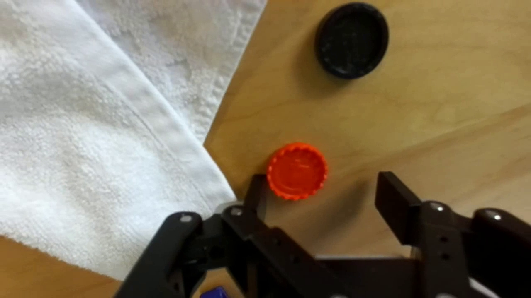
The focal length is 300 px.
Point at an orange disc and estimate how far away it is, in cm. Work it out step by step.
Pixel: (297, 171)
Edges: (266, 177), (327, 165)
Size in the image = √((327 − 266)² + (177 − 165)²) = 62 px
Real size ≈ 3.1 cm
Distance from the camera = focal length × real size ÷ size in the image = 300 × 3.1 ÷ 62 = 15.0 cm
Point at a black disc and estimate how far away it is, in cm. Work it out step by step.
Pixel: (352, 41)
Edges: (314, 41), (388, 41)
Size in the image = 388 − 314 = 74 px
Real size ≈ 3.1 cm
Distance from the camera = focal length × real size ÷ size in the image = 300 × 3.1 ÷ 74 = 12.6 cm
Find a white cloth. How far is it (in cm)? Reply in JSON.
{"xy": [104, 145], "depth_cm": 12.8}
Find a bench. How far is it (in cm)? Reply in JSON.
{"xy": [456, 83], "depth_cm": 15.0}
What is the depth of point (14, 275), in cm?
17.0
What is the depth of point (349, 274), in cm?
8.9
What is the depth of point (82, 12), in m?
0.103
